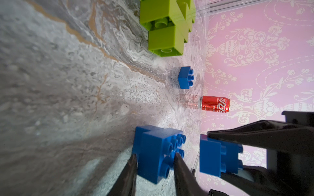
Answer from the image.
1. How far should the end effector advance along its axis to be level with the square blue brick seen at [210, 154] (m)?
0.014 meters
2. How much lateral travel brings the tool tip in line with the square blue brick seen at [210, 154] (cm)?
Right by 5.6 centimeters
